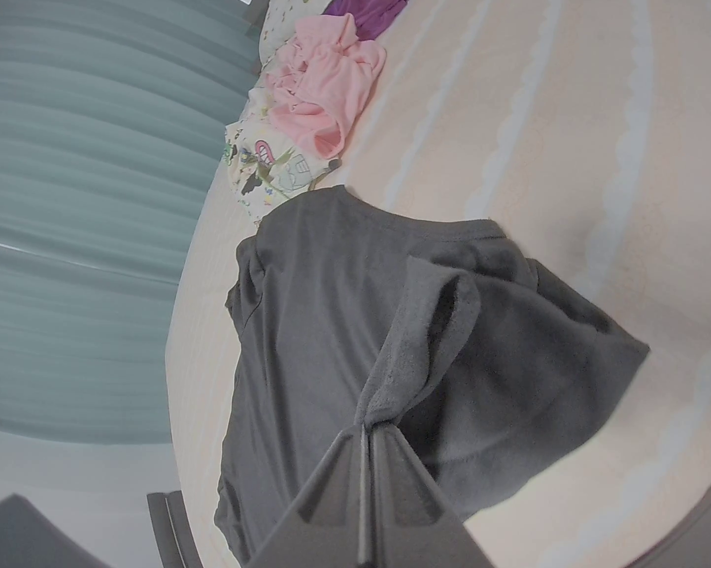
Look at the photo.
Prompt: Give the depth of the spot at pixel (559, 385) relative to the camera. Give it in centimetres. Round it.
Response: 8

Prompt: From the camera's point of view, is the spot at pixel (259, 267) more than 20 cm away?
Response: Yes.

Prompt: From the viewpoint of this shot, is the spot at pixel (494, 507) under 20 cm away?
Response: Yes.

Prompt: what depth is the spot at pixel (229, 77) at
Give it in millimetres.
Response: 1129

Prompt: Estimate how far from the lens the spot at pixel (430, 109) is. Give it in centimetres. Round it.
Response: 19

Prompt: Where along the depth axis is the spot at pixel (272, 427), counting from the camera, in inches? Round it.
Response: 10

